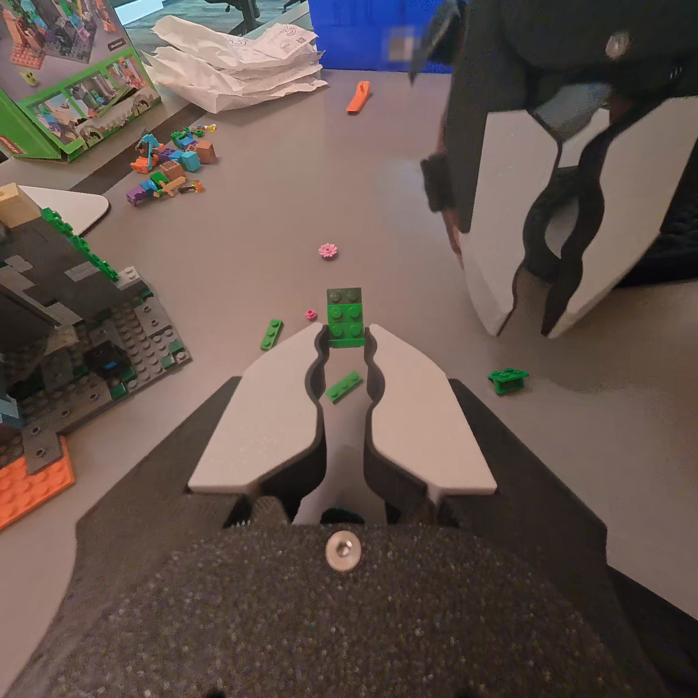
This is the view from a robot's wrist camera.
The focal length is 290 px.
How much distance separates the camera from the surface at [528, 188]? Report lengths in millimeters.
114 millimeters

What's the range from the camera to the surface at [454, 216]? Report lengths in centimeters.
14.0 centimeters

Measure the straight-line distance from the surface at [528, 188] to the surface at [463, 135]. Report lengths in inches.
1.3 inches

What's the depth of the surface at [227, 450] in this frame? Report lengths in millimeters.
70 millimeters

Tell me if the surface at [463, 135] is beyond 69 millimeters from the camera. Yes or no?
yes

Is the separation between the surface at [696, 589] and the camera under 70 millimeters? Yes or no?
no

